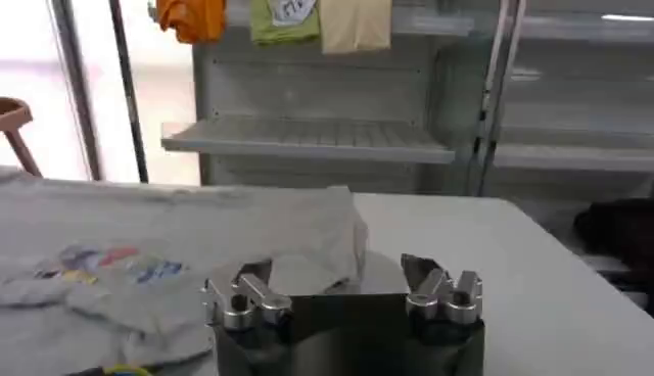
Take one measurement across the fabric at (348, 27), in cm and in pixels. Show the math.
Real span ≈ 18.9 cm
Endpoints: (321, 27), (390, 27)
Span in the image = 390 − 321 = 69 px
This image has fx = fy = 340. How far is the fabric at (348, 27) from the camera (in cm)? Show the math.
Distance = focal length × real span / span in the image = 340 × 18.9 / 69 = 93.1 cm
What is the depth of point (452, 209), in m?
0.48
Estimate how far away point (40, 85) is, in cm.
164.0
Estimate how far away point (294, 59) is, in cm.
130.2
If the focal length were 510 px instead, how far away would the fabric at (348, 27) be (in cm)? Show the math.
Distance = focal length × real span / span in the image = 510 × 18.9 / 69 = 139.7 cm
